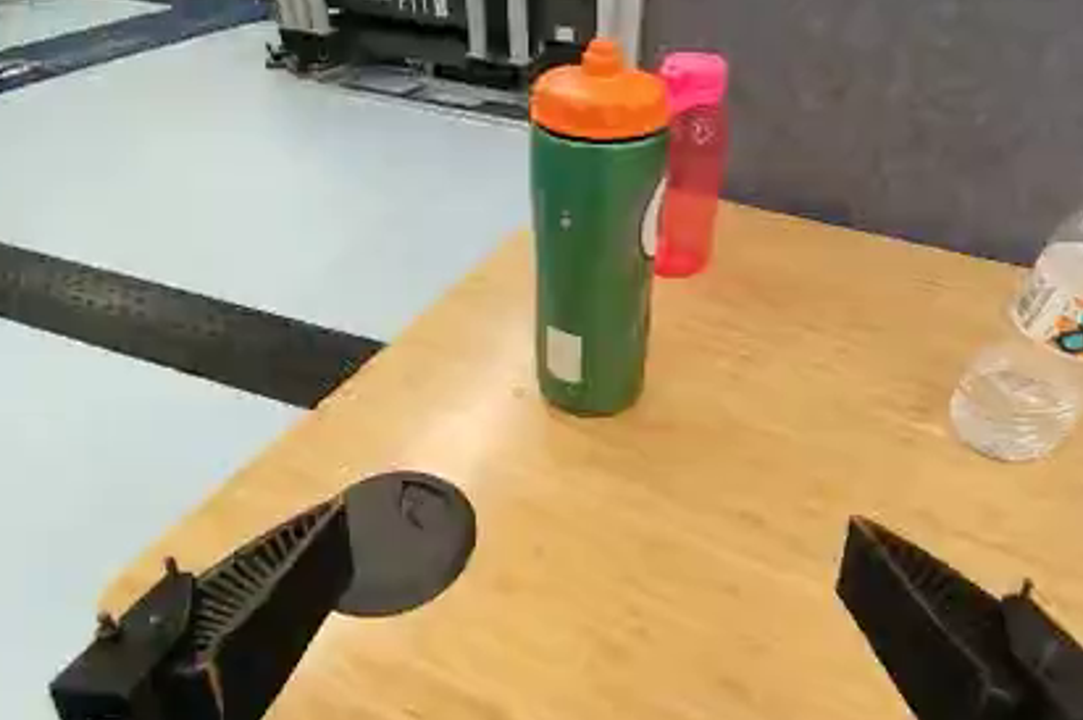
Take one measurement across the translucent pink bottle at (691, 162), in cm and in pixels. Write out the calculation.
Actual size ~ 17.6 cm
Endpoints: (691, 51), (691, 274)
Apparent size = 274 - 51 = 223 px
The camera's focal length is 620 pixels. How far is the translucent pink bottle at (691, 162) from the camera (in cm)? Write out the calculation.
Distance = focal length * actual size / apparent size = 620 * 17.6 / 223 = 48.9 cm
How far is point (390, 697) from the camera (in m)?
0.285
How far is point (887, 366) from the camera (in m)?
0.474
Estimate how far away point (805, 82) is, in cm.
60.2
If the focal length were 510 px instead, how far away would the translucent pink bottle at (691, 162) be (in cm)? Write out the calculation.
Distance = focal length * actual size / apparent size = 510 * 17.6 / 223 = 40.3 cm
